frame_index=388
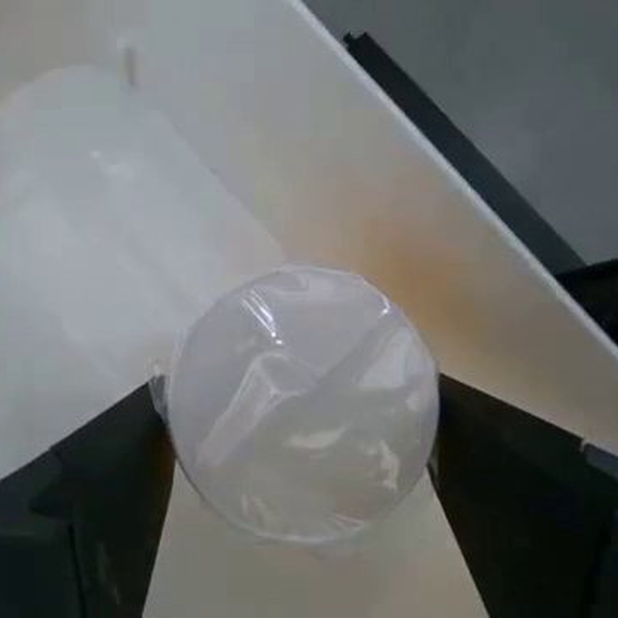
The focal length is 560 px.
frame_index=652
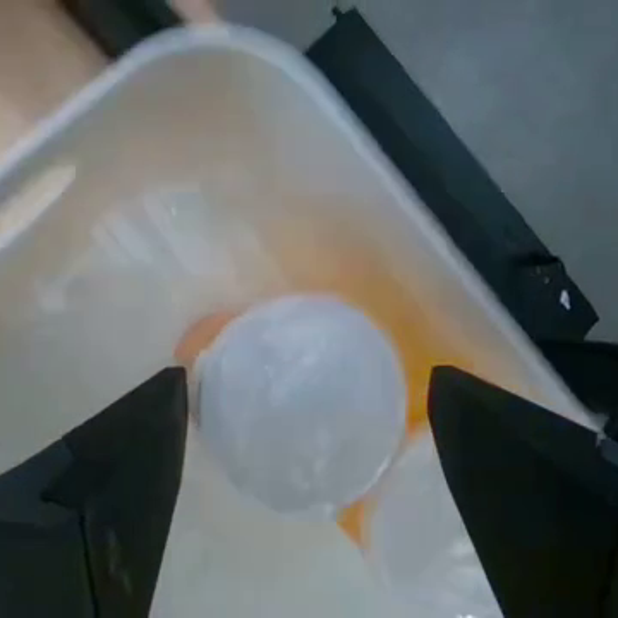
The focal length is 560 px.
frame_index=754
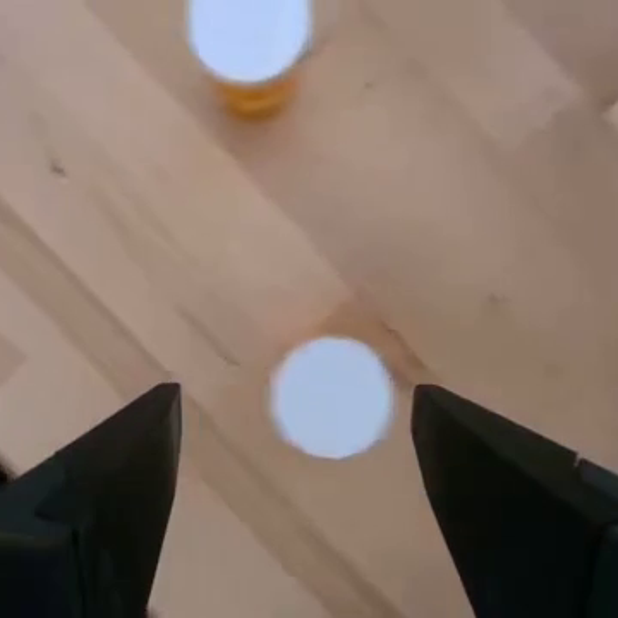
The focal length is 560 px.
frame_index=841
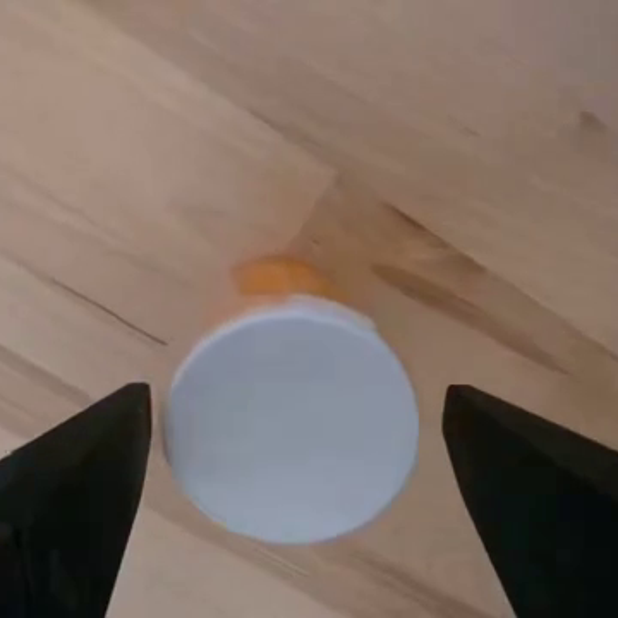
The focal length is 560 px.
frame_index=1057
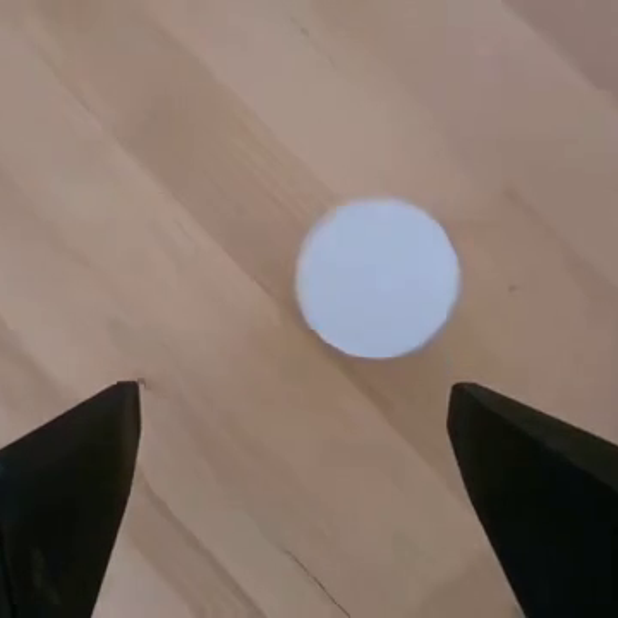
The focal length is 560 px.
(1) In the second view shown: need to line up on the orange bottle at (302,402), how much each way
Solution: 0.1 centimetres left, 0.5 centimetres up
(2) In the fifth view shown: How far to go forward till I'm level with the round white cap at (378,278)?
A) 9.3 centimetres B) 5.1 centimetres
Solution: B)
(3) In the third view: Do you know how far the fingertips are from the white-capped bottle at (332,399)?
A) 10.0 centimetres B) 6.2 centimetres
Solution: A)
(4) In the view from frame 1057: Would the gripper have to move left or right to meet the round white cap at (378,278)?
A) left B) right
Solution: B)
